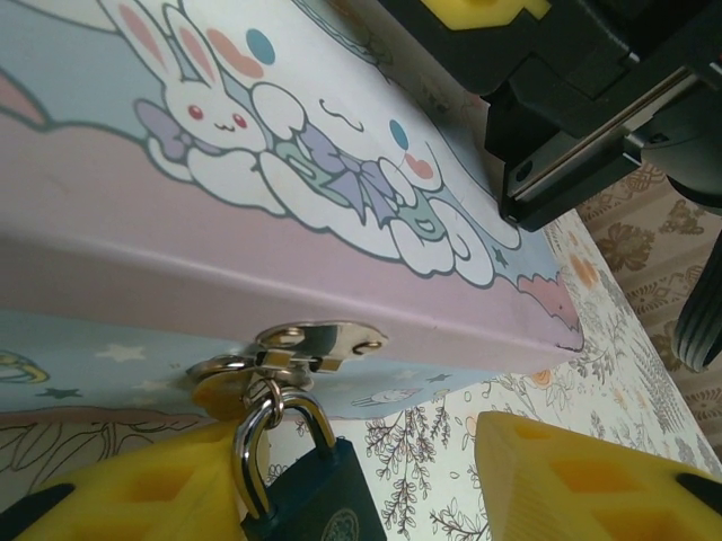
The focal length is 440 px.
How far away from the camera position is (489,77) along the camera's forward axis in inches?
3.37

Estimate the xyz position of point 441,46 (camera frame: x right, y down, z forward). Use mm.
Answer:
(15, -44, 86)

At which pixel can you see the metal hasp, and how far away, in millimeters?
(307, 342), 71 millimeters

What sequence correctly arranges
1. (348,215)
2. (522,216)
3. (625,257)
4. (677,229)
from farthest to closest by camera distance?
(625,257)
(677,229)
(522,216)
(348,215)

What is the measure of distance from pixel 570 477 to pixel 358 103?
76 mm

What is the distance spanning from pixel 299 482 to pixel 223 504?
0.019 meters

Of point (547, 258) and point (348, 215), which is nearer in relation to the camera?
point (348, 215)

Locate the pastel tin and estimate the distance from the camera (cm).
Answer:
(227, 203), 5.2 cm

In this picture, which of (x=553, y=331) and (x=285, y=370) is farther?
(x=553, y=331)

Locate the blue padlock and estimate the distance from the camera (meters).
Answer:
(317, 500), 0.081 meters

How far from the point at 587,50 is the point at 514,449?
0.068 m

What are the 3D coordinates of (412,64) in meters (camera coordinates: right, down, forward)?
(0.012, -0.054, 0.115)

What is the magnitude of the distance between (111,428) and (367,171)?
0.080 metres

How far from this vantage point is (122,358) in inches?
2.64

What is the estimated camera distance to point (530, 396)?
244 millimetres

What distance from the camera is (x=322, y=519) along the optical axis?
82 mm

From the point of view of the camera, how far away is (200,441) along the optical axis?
0.077 meters

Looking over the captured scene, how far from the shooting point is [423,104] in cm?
10.8

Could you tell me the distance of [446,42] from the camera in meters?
0.085

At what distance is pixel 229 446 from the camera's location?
0.076 meters
